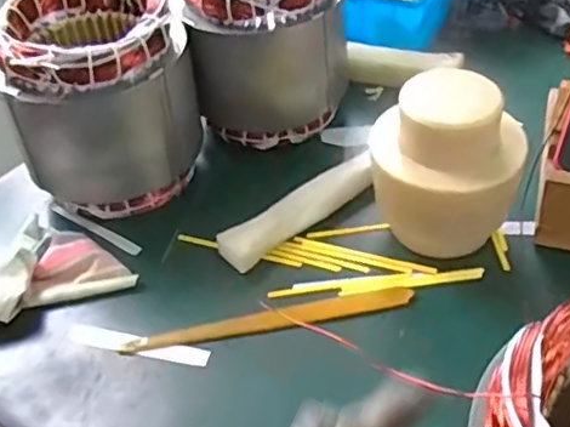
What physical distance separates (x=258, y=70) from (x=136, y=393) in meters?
0.301

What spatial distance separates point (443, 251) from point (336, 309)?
10.0cm

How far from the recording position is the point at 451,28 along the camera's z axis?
0.780 meters

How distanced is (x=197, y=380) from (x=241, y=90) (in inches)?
10.85

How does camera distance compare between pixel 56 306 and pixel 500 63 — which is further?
pixel 500 63

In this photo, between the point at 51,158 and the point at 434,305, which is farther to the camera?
the point at 51,158

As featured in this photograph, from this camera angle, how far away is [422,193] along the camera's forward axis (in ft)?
1.654

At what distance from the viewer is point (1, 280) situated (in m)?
0.526

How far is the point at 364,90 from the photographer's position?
721 millimetres

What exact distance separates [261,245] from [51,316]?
0.168 meters

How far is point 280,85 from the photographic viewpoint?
63.9 cm

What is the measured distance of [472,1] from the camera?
776mm

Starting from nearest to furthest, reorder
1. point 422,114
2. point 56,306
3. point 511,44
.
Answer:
point 422,114 < point 56,306 < point 511,44

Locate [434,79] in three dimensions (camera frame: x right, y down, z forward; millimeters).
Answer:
(105, -94, 494)

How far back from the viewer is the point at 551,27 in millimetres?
769

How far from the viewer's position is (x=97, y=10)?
2.013 feet

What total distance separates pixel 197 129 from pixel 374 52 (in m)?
0.191

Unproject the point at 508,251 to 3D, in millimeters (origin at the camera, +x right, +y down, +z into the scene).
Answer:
(174, 30, 550)

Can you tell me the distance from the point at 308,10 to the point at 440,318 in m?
0.275

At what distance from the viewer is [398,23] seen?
73.3 centimetres

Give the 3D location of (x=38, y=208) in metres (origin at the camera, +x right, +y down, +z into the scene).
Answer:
(-0.243, -0.006, 0.702)

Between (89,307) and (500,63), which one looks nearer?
(89,307)

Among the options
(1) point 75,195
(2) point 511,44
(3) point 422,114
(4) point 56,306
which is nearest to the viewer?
(3) point 422,114
